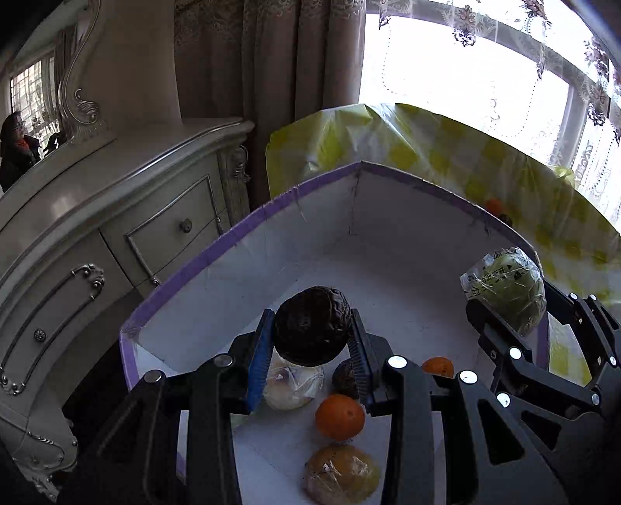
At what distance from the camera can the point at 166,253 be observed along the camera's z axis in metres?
0.399

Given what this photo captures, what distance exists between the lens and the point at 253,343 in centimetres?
8.9

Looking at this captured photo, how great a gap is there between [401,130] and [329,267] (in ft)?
0.955

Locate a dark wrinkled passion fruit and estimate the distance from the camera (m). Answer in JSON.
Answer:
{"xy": [311, 324], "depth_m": 0.105}

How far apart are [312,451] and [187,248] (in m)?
0.430

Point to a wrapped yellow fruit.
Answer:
(342, 476)

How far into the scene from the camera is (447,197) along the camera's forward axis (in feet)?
0.782

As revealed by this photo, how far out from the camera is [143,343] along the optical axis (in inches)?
5.06

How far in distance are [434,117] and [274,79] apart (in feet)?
1.151

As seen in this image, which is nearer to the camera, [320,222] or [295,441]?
[295,441]

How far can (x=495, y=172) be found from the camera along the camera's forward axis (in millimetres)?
401

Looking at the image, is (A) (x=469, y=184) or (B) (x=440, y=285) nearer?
(B) (x=440, y=285)

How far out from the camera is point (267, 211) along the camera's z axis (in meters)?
0.205

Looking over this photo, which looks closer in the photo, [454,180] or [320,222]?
[320,222]

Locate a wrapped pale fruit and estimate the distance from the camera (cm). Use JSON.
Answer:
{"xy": [293, 383], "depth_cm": 17.7}

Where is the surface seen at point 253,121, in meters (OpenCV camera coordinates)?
(-0.128, -0.300, 0.451)

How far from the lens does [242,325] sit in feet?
0.792

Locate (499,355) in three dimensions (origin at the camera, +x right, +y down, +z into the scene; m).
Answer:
(0.092, 0.048, 0.083)

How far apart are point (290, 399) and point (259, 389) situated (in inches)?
4.58

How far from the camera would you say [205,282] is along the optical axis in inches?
6.74

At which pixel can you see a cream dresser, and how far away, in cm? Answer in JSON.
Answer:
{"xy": [117, 233], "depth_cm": 28.8}
